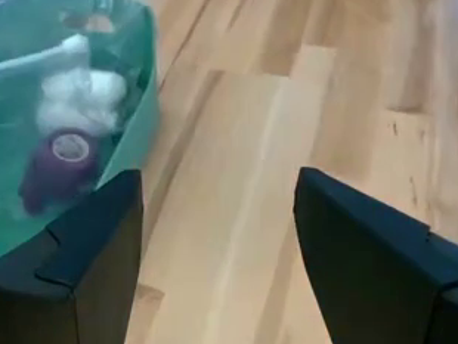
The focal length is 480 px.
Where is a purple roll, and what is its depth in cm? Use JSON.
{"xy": [59, 179], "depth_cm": 42.2}
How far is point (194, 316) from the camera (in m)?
0.352
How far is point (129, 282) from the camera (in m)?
0.090
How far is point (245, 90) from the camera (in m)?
0.494
